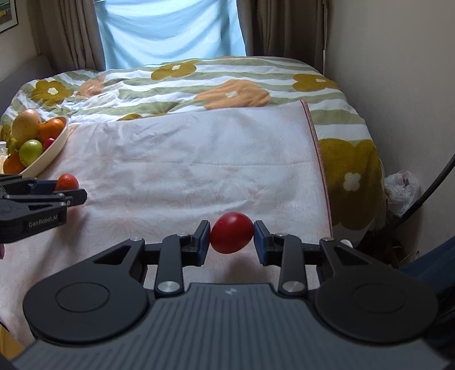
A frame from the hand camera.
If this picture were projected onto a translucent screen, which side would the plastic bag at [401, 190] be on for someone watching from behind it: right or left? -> Left
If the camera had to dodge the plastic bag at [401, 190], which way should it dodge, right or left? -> Left
